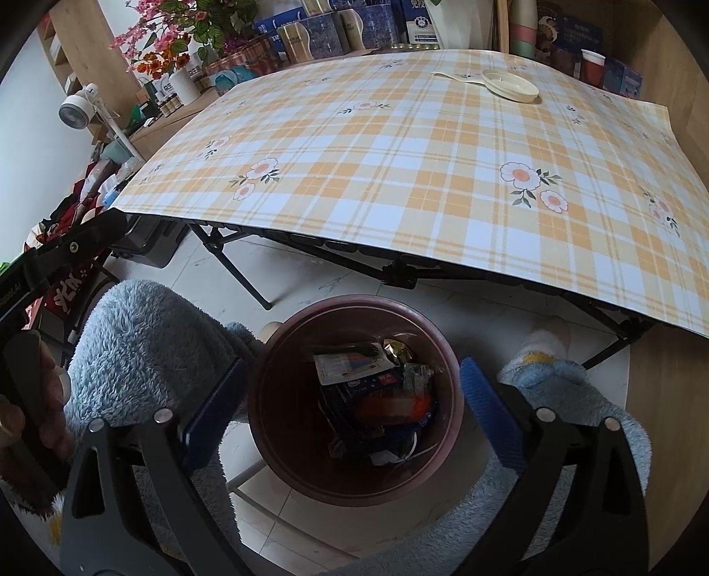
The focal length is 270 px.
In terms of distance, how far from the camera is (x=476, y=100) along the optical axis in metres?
0.279

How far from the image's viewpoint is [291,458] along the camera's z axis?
29.1 centimetres

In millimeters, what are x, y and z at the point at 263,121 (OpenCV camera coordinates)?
(-146, -260, 362)

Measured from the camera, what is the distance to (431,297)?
681 millimetres

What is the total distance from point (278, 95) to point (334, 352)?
19.33 inches

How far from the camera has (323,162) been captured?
25.4cm

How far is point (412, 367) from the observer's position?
0.388m

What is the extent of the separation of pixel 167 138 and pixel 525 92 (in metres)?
1.503

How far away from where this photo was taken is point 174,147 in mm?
446

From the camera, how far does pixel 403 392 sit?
357 millimetres

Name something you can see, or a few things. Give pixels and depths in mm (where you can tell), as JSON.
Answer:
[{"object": "cream lid", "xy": [510, 87]}, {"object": "brown bin", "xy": [448, 381], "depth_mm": 291}]

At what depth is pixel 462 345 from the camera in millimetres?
599

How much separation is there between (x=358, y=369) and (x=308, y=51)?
3.145 feet

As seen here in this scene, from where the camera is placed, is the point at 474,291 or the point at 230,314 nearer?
the point at 474,291

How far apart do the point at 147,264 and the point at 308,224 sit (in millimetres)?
1271

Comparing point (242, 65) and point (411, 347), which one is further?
point (242, 65)

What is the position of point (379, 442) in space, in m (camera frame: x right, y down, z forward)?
(0.035, 0.226, 0.342)

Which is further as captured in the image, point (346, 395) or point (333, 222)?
point (346, 395)
